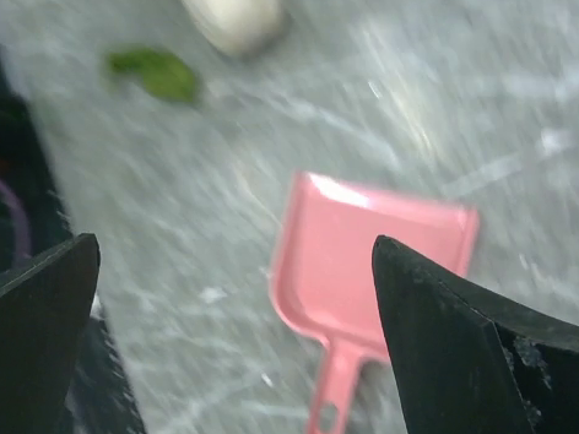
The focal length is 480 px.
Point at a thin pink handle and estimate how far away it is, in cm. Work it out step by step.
Position in the image: (337, 376)
Opposite edges: (315, 393), (351, 402)
Span in pixels = √((351 − 315)² + (402 − 393)²) = 37 px
Real span ≈ 2.7 cm
Depth = focal length × real span / span in pixels = 480 × 2.7 / 37 = 35.0 cm
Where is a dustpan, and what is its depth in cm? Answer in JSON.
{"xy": [322, 275], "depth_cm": 40.4}
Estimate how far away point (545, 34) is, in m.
0.36
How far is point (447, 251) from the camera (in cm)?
37.3
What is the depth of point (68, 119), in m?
0.50
